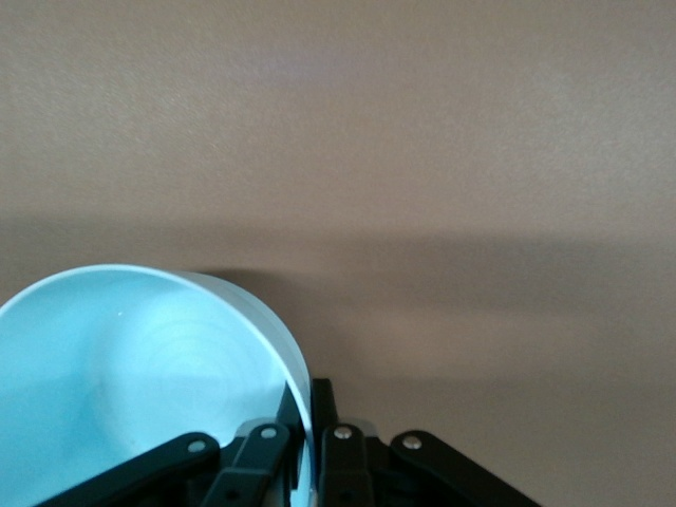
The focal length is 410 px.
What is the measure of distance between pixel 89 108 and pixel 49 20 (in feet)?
0.107

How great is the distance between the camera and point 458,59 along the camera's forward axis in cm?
15.2

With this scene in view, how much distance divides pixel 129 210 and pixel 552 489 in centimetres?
21.8

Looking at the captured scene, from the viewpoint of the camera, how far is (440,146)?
157 millimetres

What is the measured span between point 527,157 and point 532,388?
97 millimetres

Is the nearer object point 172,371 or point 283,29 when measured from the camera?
point 283,29

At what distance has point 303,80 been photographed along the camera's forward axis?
153 mm

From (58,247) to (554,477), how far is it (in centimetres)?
23.3

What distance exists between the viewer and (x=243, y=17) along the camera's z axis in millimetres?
149

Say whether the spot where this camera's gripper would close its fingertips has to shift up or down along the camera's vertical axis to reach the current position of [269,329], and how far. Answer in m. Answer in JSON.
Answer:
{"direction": "up", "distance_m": 0.035}

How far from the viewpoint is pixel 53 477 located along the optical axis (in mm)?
150

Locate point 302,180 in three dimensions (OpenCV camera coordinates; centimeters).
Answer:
(-1.5, -2.9, 15.9)

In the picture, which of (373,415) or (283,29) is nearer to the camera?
(283,29)

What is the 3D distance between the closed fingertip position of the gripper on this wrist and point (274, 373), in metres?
0.021

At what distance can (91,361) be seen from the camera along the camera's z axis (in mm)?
165

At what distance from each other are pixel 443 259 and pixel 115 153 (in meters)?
0.135

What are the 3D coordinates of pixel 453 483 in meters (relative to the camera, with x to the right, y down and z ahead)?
(0.027, 0.054, 0.096)

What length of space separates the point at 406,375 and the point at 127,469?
0.354ft

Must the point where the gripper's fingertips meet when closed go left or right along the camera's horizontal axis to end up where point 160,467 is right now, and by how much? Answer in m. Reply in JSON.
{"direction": "left", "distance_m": 0.035}

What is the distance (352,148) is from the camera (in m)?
0.157

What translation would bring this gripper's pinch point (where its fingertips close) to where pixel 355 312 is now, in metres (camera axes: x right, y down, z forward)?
(0.017, -0.036, 0.004)

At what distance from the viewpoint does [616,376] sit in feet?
0.569

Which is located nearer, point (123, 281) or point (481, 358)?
point (123, 281)

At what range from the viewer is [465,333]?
0.170 metres

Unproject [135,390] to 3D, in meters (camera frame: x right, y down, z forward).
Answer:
(-0.087, 0.058, 0.173)
